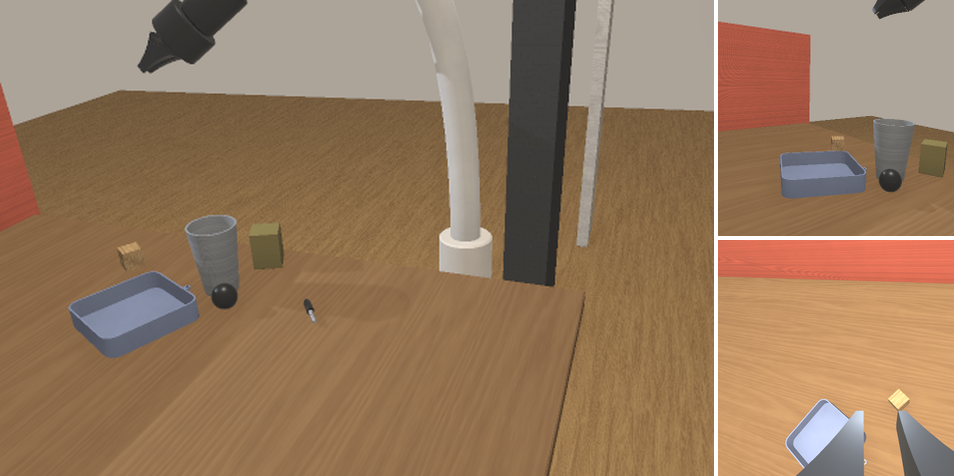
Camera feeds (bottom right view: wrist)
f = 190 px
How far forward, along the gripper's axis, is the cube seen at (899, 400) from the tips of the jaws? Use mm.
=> ~247 millimetres
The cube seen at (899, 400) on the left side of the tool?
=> no
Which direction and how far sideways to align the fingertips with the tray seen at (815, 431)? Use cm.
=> 12.5 centimetres left
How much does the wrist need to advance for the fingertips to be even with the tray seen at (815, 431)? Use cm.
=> ~24.6 centimetres
